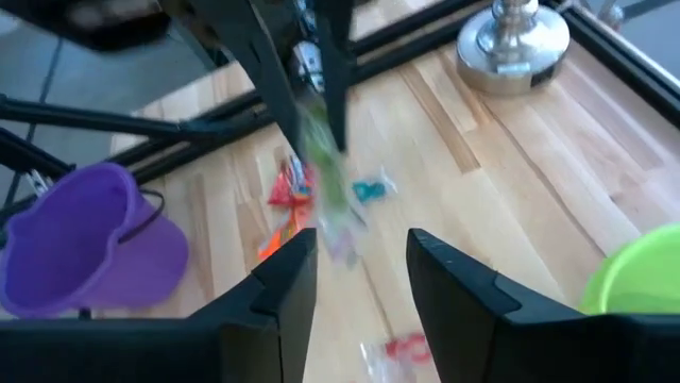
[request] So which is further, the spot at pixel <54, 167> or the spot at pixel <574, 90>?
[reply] The spot at pixel <54, 167>, I'd say.
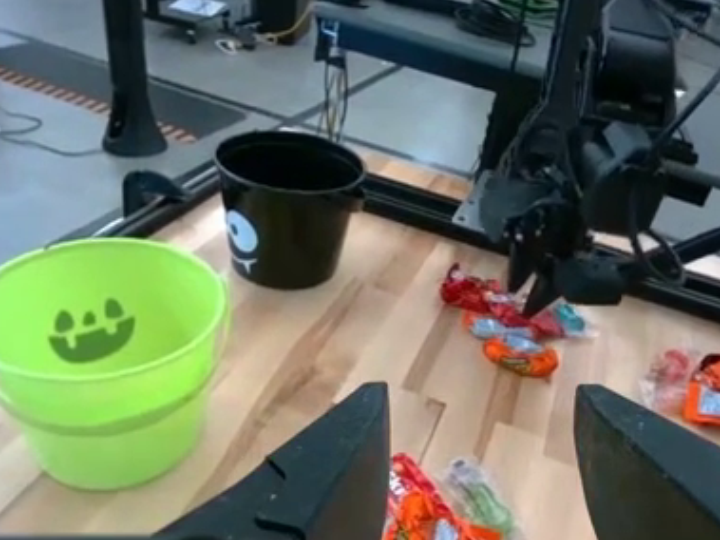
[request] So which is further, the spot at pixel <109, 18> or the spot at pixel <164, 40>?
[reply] The spot at pixel <164, 40>, I'd say.
